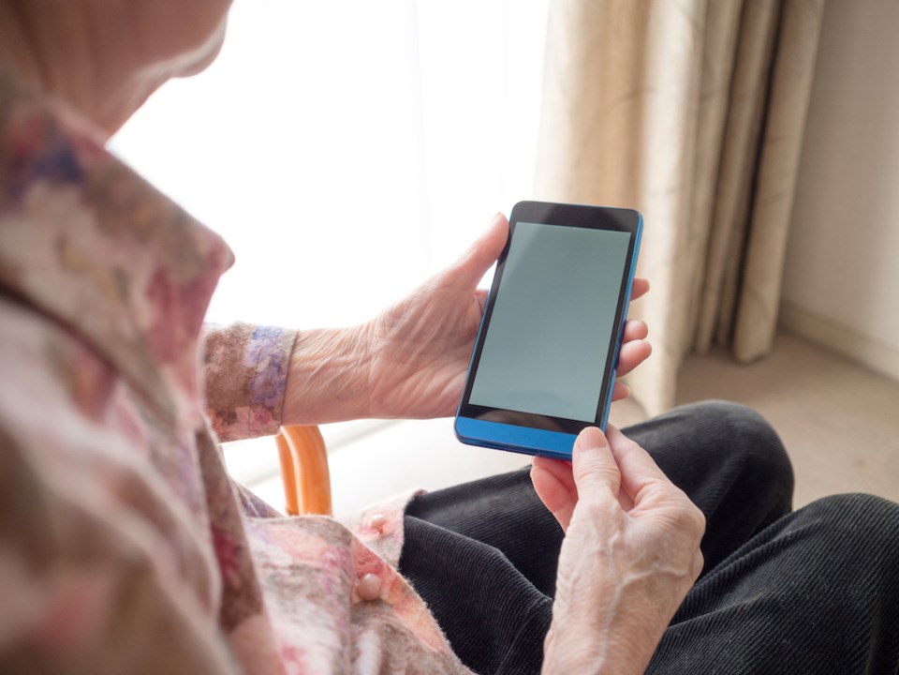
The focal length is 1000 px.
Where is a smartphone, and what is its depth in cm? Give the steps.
Location: (550, 329)
Edge pixels: (512, 451), (591, 207)
Size in the image = √((591 - 512)² + (451 - 207)²) = 256 px
True size ≈ 13.3 cm
Depth = focal length · true size / size in the image = 1000 · 13.3 / 256 = 52.0 cm
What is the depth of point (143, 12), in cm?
33.4
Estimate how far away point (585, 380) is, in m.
0.501
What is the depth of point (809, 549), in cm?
46.8
